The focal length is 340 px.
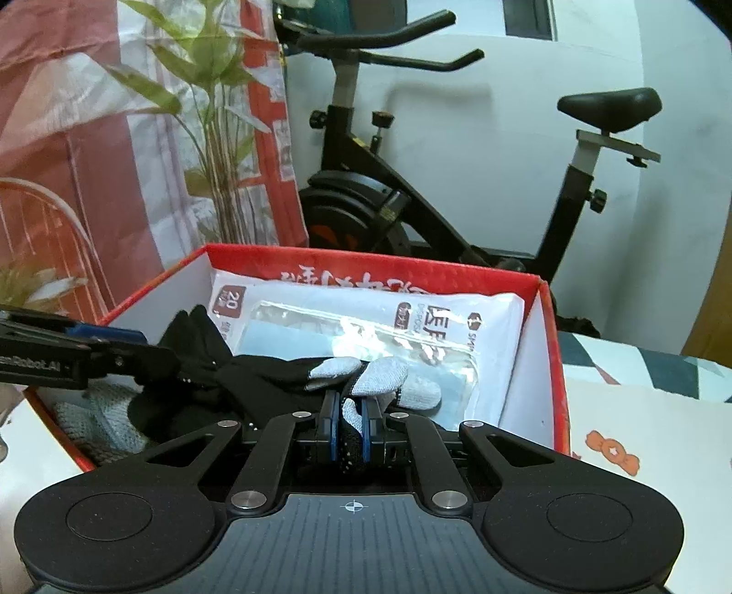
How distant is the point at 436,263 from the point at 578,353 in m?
0.236

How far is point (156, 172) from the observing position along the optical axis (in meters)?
0.465

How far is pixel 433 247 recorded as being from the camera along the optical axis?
0.825m

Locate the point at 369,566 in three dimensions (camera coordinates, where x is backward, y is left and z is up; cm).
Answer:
(-4.1, -0.3, -3.7)

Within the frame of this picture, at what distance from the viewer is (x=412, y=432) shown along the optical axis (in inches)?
3.40

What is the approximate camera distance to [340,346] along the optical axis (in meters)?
0.225

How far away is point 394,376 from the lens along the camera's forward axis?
13.6 centimetres

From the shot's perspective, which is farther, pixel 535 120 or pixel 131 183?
pixel 535 120

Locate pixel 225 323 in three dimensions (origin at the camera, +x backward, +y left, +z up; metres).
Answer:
(-0.279, 0.106, -0.003)

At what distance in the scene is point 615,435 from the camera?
228mm

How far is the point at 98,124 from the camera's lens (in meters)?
0.337

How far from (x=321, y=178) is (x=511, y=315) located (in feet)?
2.463

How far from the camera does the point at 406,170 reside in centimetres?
101.0

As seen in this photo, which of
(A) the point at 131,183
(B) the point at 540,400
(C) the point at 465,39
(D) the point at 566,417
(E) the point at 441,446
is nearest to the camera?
(E) the point at 441,446

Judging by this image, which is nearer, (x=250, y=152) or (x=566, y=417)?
(x=566, y=417)

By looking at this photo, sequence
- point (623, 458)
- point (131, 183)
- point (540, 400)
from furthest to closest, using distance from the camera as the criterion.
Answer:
point (131, 183) > point (623, 458) > point (540, 400)

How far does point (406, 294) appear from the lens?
239mm

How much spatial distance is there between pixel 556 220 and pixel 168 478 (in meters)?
0.799

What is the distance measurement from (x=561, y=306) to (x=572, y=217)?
48.8cm

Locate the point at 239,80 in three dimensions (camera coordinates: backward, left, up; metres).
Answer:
(-0.537, 0.221, 0.482)

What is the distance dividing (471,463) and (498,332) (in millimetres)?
149

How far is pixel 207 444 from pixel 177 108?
603 mm

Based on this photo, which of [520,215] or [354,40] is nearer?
[354,40]
